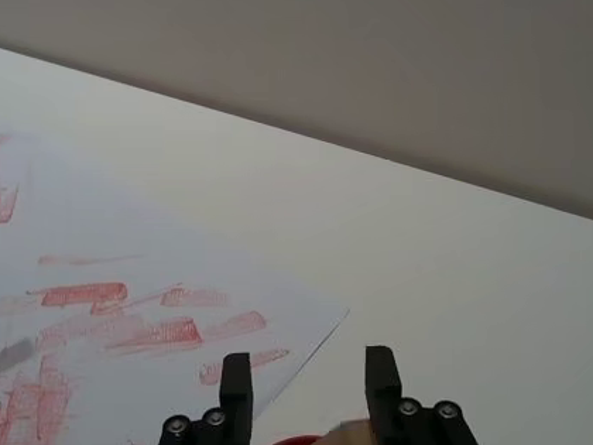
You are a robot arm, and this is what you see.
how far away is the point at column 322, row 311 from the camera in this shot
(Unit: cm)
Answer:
That's 28.2 centimeters.
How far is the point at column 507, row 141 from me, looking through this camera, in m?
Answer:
About 0.355 meters.
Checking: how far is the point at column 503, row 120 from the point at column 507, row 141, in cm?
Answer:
Somewhere around 1.5 centimeters.
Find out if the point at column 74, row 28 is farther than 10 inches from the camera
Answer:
Yes
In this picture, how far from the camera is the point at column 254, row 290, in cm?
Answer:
Looks like 29.0 centimeters.
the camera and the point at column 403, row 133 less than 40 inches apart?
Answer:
Yes
